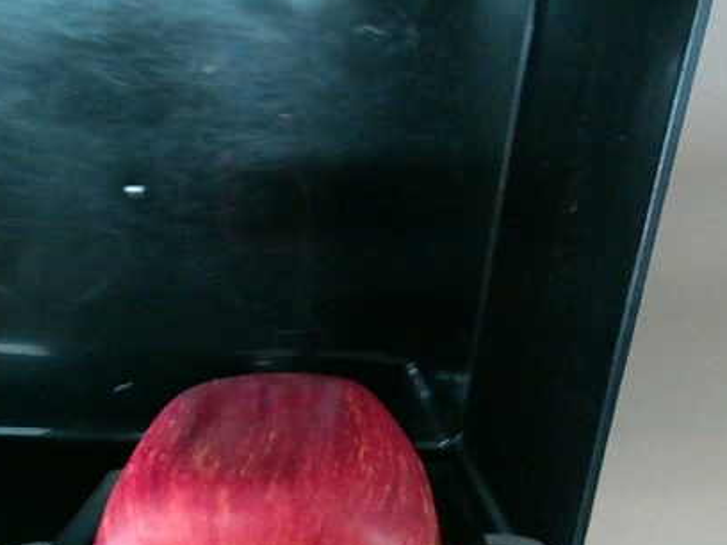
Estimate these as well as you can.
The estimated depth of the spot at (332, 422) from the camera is 13.5 cm.
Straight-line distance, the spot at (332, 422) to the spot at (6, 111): 19.6 cm.
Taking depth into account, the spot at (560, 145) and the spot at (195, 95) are 13.8 cm apart.
